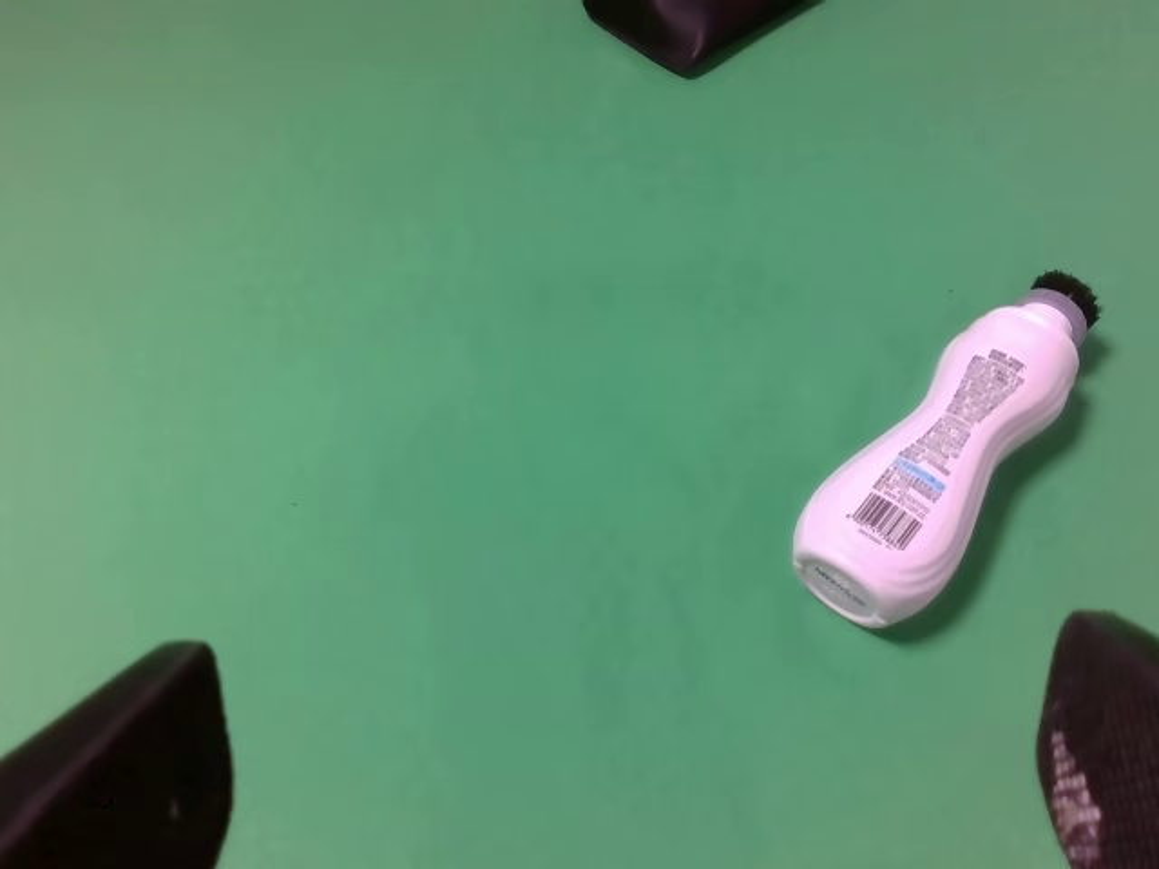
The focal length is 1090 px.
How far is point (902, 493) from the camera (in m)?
0.34
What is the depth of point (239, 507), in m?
0.39
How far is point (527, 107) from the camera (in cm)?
47.8
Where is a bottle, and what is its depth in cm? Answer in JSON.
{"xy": [888, 525], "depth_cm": 33.8}
